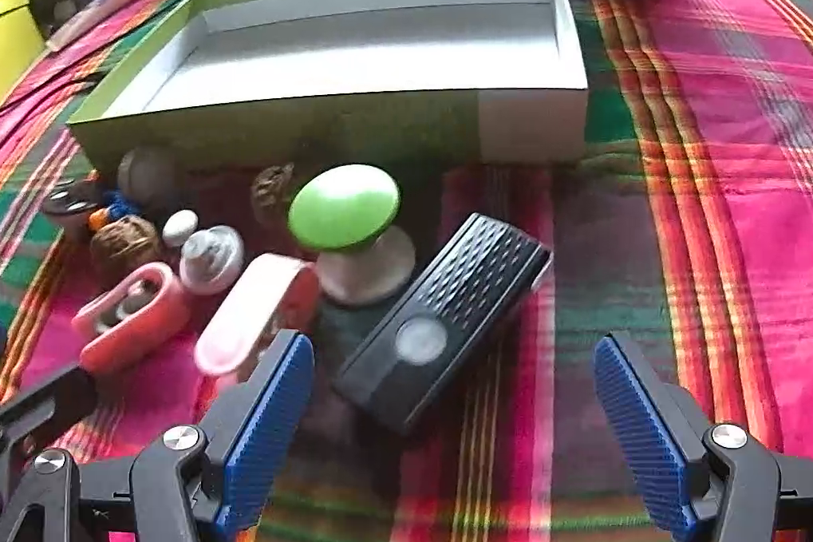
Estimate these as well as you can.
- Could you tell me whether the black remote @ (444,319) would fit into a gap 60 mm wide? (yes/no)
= yes
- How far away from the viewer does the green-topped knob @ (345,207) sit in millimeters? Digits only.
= 140
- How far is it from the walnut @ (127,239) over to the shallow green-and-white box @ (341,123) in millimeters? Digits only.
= 92
